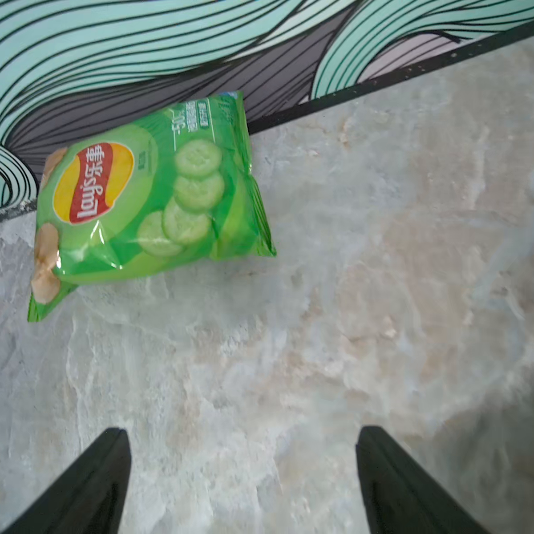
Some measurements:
### from the fingertips, is the light green bag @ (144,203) under 40 cm away
Yes.

